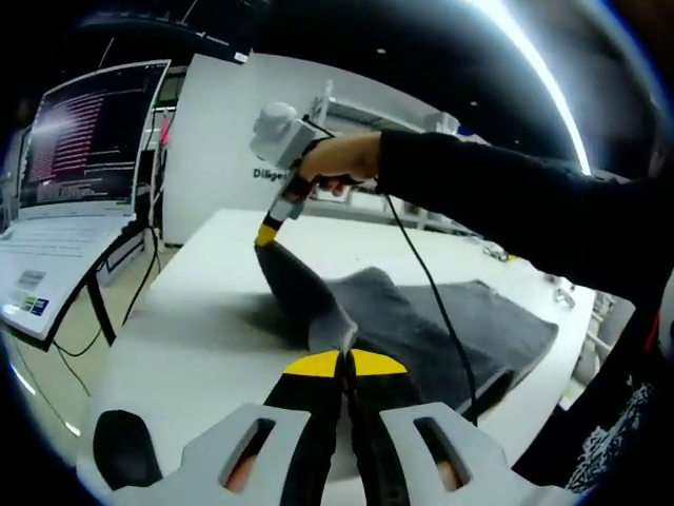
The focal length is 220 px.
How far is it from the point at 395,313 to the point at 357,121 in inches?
111.23

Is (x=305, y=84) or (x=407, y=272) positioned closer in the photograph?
(x=407, y=272)

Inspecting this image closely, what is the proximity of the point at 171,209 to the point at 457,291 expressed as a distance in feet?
9.390

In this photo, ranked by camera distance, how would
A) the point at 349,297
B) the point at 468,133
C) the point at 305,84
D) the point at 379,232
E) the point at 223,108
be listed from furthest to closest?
the point at 468,133 → the point at 305,84 → the point at 223,108 → the point at 379,232 → the point at 349,297

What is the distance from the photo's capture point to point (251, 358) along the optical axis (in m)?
0.221

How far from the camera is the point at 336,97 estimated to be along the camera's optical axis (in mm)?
2424

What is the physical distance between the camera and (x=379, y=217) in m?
3.208

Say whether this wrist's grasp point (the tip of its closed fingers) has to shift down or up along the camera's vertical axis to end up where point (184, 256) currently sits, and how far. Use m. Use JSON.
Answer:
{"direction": "up", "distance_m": 0.040}

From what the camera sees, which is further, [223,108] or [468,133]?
[468,133]

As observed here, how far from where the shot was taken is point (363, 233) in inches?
38.55

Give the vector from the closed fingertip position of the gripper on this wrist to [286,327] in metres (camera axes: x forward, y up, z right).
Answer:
(0.168, -0.054, -0.073)

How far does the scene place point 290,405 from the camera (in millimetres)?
64

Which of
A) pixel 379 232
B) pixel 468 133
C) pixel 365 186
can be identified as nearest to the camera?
pixel 379 232

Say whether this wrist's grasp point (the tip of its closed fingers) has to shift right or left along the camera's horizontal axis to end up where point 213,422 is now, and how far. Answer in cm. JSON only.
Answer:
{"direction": "left", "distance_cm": 11.1}

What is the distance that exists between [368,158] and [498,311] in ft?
1.543

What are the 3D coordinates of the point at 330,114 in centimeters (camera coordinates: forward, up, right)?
(240.2, 170.6, -13.5)

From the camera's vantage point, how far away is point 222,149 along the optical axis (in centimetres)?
214.9

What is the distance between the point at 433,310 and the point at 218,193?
2634 mm

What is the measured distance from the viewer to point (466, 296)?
1.567ft

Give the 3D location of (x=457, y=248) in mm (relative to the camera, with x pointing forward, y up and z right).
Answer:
(1108, 20, 638)

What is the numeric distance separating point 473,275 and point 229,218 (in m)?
0.952

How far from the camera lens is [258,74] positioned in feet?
6.377

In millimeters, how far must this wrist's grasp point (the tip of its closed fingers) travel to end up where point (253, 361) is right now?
154

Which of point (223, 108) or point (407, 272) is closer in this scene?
point (407, 272)

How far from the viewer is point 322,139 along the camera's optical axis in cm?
24.7

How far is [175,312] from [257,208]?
251.5 cm

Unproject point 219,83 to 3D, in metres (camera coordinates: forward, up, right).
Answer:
(1.783, 1.984, -1.435)
